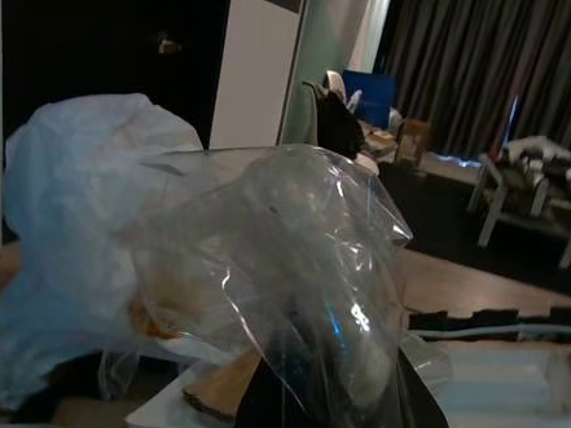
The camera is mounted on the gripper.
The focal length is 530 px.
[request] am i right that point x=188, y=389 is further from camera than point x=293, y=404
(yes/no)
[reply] yes
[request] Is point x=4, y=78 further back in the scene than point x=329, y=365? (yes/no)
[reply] yes
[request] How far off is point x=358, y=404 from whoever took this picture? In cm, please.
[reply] The depth is 7.2 cm.
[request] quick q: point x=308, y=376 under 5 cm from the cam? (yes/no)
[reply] no
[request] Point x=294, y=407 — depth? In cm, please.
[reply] It's 7.3 cm away.
